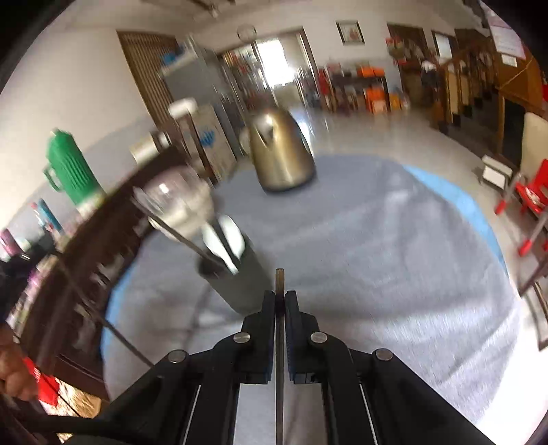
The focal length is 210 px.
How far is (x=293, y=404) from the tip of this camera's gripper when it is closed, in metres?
0.178

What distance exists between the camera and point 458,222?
0.283 meters

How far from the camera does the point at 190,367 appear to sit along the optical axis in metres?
0.063

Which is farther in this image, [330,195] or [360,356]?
[330,195]

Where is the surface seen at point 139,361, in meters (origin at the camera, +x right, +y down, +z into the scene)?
(-0.260, 0.228, 0.285)

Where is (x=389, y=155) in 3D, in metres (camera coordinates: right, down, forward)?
(1.113, -0.847, 1.757)

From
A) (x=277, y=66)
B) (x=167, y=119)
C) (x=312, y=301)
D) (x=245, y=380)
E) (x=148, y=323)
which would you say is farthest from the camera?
(x=277, y=66)

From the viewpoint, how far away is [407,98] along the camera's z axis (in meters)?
2.833

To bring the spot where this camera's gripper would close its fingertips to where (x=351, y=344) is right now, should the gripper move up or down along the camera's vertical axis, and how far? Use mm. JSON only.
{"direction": "down", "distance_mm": 96}

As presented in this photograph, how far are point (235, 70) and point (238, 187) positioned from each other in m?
4.204

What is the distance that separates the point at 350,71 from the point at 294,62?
121.8 cm

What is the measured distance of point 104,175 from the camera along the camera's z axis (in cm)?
128.0

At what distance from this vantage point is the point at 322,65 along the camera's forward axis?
300.1 cm

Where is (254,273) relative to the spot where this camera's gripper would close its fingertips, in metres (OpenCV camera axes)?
(-0.033, 0.007, 0.156)

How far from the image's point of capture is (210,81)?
2.047m

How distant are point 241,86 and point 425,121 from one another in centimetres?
350.3

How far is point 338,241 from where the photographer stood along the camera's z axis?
1.206 ft

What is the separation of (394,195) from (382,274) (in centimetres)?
21.2

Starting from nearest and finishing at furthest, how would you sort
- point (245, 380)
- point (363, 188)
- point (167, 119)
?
point (245, 380)
point (363, 188)
point (167, 119)

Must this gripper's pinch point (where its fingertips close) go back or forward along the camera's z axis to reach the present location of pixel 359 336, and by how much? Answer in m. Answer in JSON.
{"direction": "forward", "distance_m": 0.110}

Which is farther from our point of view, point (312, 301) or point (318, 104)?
point (318, 104)

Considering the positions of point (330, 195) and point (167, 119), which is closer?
point (330, 195)

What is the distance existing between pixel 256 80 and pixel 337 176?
4.241m

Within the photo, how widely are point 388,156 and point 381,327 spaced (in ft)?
6.616

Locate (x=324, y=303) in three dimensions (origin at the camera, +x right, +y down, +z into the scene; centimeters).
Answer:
(6.8, 9.0, 29.1)

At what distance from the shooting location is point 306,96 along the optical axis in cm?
374.7

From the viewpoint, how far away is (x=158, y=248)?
0.537 m
